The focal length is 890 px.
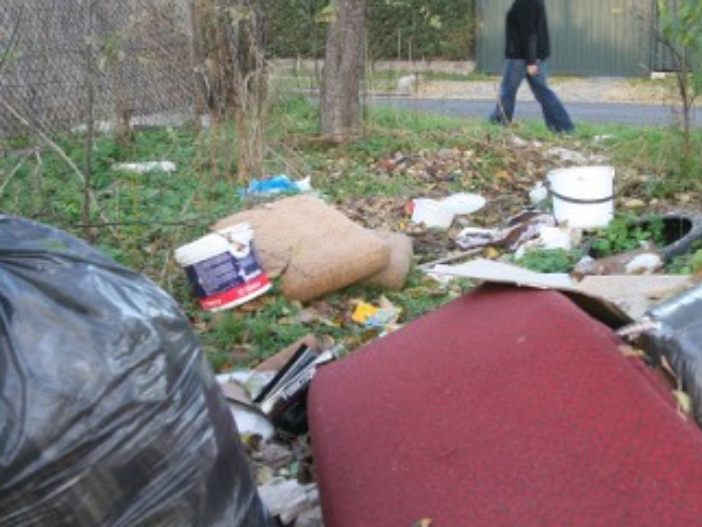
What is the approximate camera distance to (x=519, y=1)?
8.83 metres

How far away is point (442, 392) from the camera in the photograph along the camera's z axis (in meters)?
2.03

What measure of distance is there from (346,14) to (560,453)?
261 inches

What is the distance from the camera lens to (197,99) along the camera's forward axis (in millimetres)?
7208

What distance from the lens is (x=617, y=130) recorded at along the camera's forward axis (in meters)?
8.32

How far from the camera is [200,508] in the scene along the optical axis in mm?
1721

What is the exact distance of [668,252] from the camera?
382 cm

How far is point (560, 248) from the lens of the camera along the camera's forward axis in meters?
4.51

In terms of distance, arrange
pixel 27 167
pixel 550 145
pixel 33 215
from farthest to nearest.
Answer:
1. pixel 550 145
2. pixel 27 167
3. pixel 33 215

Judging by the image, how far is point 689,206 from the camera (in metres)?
5.12

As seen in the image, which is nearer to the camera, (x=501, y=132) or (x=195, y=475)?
(x=195, y=475)

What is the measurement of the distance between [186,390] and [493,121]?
7705 mm

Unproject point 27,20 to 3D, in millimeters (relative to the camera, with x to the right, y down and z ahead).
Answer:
(-2634, -1996, 7797)

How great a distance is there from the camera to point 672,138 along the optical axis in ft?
20.2

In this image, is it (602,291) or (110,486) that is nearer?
(110,486)

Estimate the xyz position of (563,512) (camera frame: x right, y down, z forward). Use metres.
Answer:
(0.37, 0.44, 1.52)

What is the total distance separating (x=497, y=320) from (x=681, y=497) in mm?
774

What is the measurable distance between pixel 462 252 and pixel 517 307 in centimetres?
264

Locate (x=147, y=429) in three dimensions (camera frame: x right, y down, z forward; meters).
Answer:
(-0.36, 0.30, 1.64)

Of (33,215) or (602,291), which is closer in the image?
(602,291)

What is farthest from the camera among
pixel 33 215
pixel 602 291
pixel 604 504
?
pixel 33 215

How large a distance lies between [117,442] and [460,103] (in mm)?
11947

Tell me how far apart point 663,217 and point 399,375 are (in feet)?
8.82
